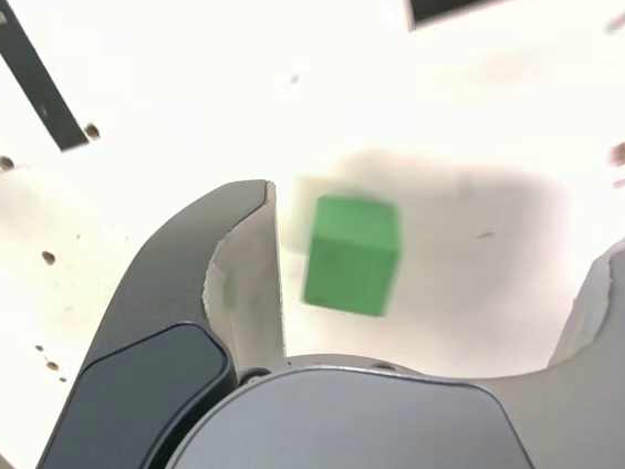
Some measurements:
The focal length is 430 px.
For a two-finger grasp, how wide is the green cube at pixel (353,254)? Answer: It's about 0.04 meters across.
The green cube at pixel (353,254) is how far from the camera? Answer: Close to 0.19 meters.
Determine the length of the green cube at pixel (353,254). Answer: Probably 0.06 meters.
